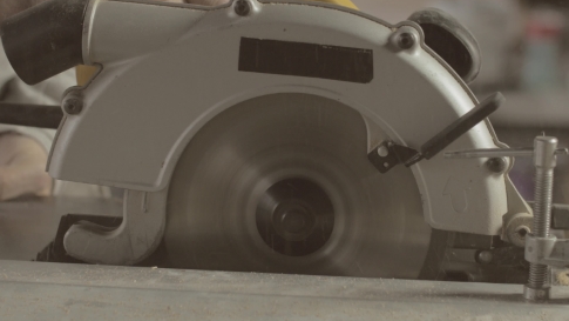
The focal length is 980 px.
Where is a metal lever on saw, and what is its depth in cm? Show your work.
Position in the image: (437, 142)
Opposite edges: (374, 166), (505, 99)
Size in pixels = sqrt((505 - 374)^2 + (166 - 99)^2) = 147 px
Physical size: about 7.9 cm
Depth = focal length * physical size / size in pixels = 980 * 7.9 / 147 = 52.7 cm
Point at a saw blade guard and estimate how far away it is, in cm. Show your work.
Position in the image: (214, 79)
Opposite edges: (83, 61), (488, 125)
Size in pixels = sqrt((488 - 83)^2 + (125 - 61)^2) = 410 px
Physical size: about 22.3 cm
Depth = focal length * physical size / size in pixels = 980 * 22.3 / 410 = 53.3 cm
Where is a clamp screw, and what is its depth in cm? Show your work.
Position in the image: (541, 211)
Opposite edges: (536, 299), (547, 136)
Size in pixels = sqrt((547 - 536)^2 + (299 - 136)^2) = 163 px
Physical size: about 8.0 cm
Depth = focal length * physical size / size in pixels = 980 * 8.0 / 163 = 48.1 cm
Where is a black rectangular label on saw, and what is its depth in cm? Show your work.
Position in the image: (306, 60)
Opposite edges: (239, 53), (372, 66)
Size in pixels = sqrt((372 - 239)^2 + (66 - 53)^2) = 134 px
Physical size: about 7.2 cm
Depth = focal length * physical size / size in pixels = 980 * 7.2 / 134 = 52.7 cm
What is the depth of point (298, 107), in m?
0.55
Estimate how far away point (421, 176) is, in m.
0.54
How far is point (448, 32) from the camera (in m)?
0.57
